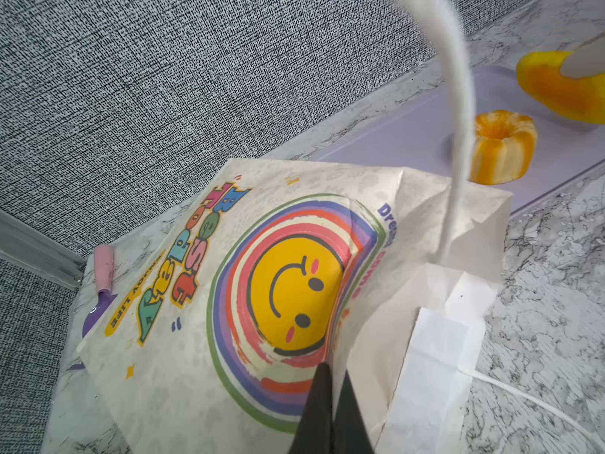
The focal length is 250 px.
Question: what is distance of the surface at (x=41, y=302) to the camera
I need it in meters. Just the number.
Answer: 0.473

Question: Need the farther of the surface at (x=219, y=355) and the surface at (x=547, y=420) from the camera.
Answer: surface at (x=547, y=420)

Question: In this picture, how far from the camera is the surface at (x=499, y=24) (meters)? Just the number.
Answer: 0.524

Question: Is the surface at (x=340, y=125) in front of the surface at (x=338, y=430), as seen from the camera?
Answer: no

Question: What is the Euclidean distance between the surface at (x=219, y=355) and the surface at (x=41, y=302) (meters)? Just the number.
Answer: 0.530

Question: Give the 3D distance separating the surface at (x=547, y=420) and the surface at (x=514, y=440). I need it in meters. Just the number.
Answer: 0.029

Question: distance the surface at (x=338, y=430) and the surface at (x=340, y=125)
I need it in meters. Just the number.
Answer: 0.492

